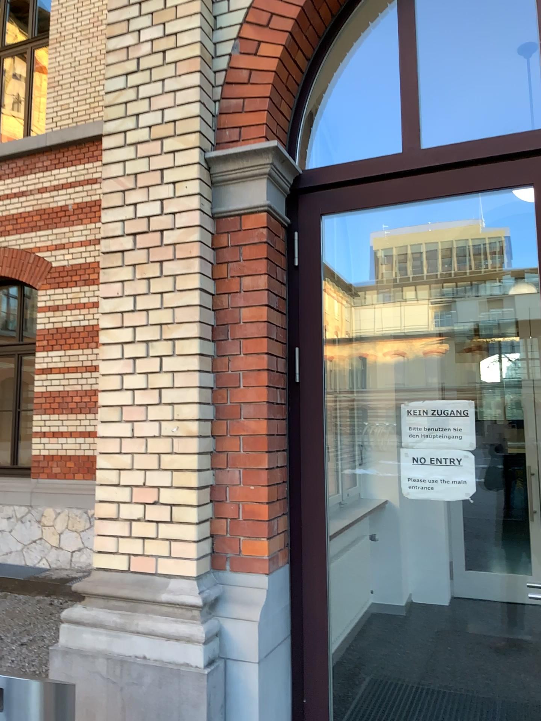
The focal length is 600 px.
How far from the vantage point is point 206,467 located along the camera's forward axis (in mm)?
2479

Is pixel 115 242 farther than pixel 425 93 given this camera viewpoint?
No

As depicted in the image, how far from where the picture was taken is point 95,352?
2719mm

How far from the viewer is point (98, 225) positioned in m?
2.80

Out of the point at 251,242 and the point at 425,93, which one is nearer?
the point at 251,242

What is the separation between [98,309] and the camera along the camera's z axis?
2736mm

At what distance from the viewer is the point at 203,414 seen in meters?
2.50

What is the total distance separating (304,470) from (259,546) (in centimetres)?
38

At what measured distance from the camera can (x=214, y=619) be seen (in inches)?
93.4

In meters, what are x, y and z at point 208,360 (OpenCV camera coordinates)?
(-0.26, 0.03, 2.54)

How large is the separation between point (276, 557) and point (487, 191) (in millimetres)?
1796

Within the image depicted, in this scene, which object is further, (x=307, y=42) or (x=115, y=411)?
(x=307, y=42)

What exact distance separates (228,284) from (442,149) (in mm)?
1099

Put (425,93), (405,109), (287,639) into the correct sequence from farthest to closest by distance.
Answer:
1. (425,93)
2. (405,109)
3. (287,639)

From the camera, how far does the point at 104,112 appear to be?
2840 millimetres

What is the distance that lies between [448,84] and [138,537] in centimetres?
379

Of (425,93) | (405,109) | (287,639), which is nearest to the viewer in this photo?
(287,639)

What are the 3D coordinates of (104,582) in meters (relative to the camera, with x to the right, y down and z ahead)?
(-0.69, 0.97, 2.51)

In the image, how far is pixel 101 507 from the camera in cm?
262

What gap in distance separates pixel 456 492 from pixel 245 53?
2.19m

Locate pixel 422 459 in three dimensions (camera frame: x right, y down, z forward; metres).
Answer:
(0.65, 0.45, 2.55)

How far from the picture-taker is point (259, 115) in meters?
2.75

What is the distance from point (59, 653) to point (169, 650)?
1.73 ft
